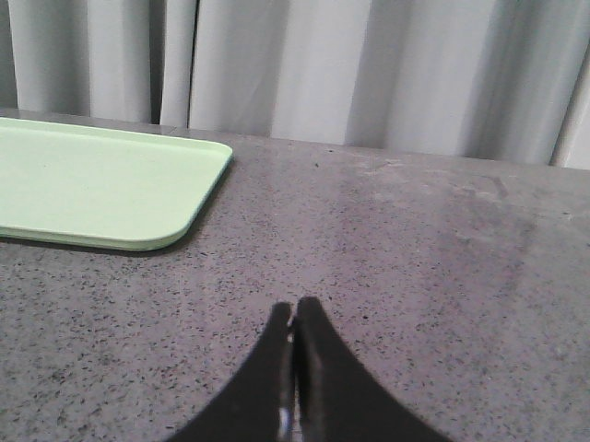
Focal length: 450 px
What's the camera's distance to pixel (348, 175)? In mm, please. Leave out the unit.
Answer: 529
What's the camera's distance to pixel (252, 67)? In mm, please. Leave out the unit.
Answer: 632
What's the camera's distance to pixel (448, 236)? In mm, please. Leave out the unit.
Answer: 398
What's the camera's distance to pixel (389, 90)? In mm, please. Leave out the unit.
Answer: 634
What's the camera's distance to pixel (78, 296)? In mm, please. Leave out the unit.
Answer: 267
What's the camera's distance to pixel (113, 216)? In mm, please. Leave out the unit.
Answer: 361
